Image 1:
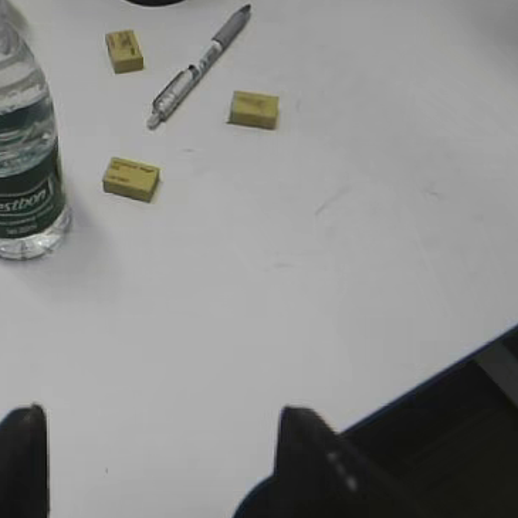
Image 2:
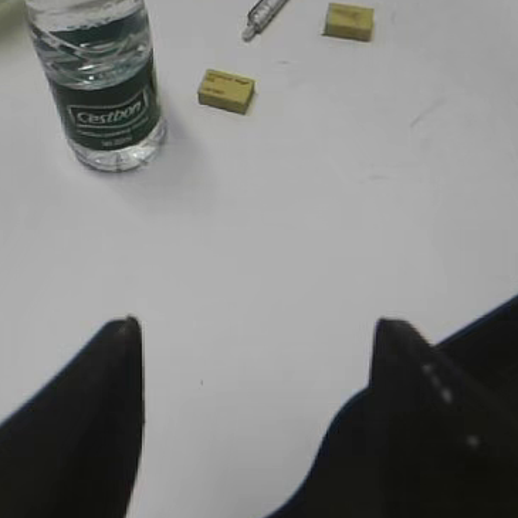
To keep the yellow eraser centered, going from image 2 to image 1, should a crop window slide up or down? Down.
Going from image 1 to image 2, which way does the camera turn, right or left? Left.
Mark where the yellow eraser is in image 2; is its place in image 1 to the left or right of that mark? Left.
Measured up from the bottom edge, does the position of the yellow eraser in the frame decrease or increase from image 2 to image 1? Decrease.
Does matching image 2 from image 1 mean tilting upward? No.
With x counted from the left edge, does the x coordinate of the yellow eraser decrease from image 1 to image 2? No.
